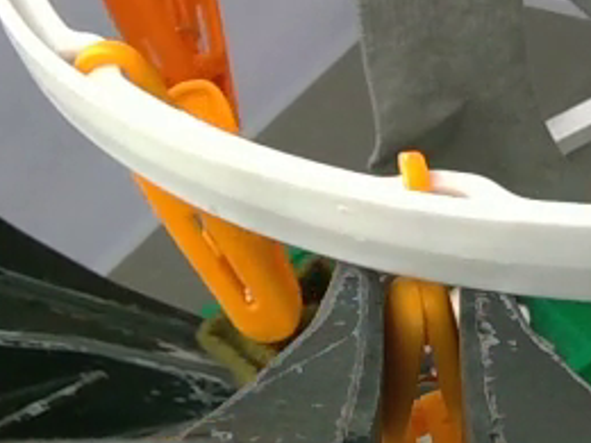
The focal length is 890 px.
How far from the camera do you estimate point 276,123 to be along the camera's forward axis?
94.9cm

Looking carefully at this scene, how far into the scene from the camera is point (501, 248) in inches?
4.47

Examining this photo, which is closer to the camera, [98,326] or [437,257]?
[437,257]

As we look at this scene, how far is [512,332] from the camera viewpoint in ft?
0.345

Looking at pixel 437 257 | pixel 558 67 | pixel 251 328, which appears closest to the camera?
pixel 437 257

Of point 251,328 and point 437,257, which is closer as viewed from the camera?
point 437,257

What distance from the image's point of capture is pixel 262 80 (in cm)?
104.1

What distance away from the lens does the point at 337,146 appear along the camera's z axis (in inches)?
34.53

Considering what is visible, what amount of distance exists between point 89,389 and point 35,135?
714mm

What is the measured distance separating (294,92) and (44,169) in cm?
26.5

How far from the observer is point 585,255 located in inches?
4.34

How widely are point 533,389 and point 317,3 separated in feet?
3.267

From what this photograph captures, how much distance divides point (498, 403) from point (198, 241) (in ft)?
0.352

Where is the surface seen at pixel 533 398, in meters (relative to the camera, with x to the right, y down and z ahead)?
(0.023, 0.017, 0.086)

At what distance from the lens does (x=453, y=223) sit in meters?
0.115

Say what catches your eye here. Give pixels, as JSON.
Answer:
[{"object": "orange clip", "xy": [423, 396]}]

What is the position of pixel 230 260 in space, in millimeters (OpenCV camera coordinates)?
(-12, 8, 187)

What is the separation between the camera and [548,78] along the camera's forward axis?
809 millimetres
